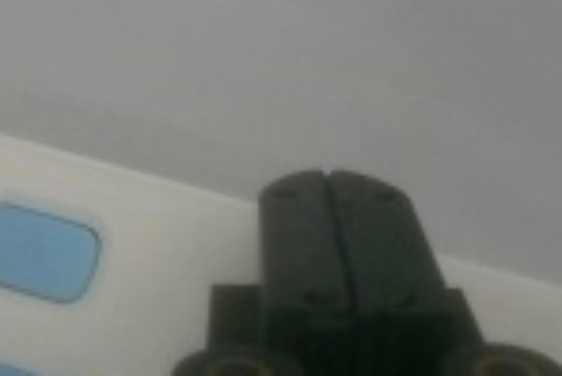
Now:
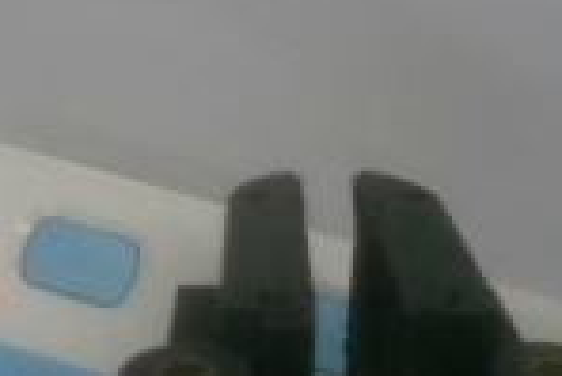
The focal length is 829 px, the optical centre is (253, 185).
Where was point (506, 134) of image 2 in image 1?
[515, 94]
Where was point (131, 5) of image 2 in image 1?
out of view
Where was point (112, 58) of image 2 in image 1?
[78, 17]
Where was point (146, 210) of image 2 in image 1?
[107, 194]
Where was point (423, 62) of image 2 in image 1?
[422, 14]
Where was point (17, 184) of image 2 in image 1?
out of view
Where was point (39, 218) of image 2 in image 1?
out of view
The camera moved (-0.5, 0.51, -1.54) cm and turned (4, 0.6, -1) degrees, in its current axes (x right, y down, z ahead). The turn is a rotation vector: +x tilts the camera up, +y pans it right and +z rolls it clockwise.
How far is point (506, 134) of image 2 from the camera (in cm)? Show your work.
In image 1: (515, 94)
Lens distortion: small
Corrected for the turn = (515, 94) rotated by (-4, -0.6, 1) degrees = (505, 157)
Parallax in y = 157 - 134 = 23 px
Pixels from centre = 157 - 185 = -28 px
Depth = (focal length · move down - pixels from centre · move ahead) / parallax = (829 · 0.51 - (-28) · (-1.54)) / 23 = (422.79 - 43.12) / 23 = 379.67 / 23 = 16.5 cm
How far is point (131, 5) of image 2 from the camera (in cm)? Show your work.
In image 1: out of view, so can't triangulate
Depth by eye ≈ 18.4 cm
